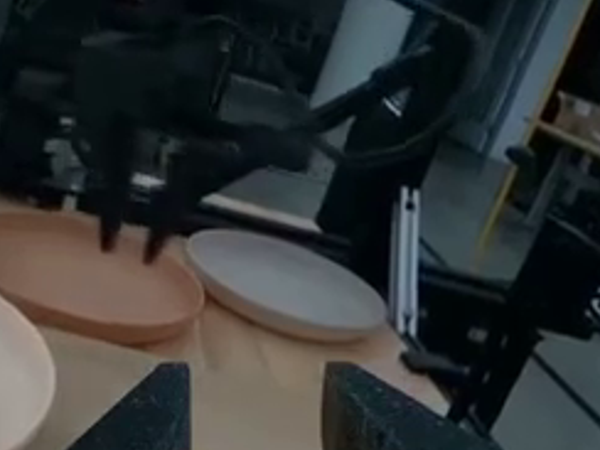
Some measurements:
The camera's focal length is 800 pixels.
What is the distance between the surface at (109,168) and the surface at (394,311), measured point to point? Use inches.
=> Close to 14.1 inches.
Please report how much more distance separates the camera from the surface at (20,124) than from the surface at (109,168). Use inches.
=> Something like 10.0 inches.
The surface at (65,153) and the surface at (296,151): which one is nearer to the camera?
=> The surface at (296,151), I think.
Please compute the straight-line distance between the surface at (65,153) and the surface at (296,151). Use inches.
=> ~14.2 inches
Estimate the camera's range to the surface at (345,431). Use inches.
=> 3.6 inches from the camera.
Between the surface at (286,151) and the surface at (394,311), what's closest to the camera?
=> The surface at (286,151), I think.
